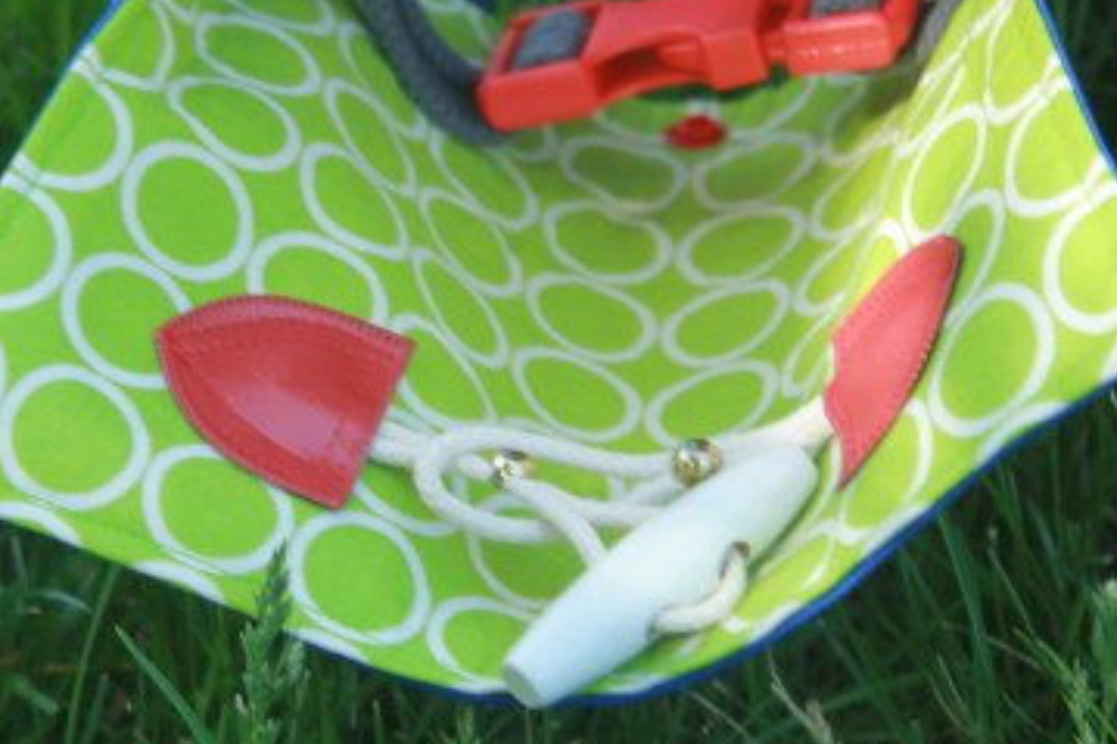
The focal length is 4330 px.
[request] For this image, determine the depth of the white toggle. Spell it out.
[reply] five hundred seventy millimetres
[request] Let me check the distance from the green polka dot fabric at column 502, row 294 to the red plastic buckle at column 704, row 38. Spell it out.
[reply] forty-eight millimetres
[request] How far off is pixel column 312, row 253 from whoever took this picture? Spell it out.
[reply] six hundred fourteen millimetres
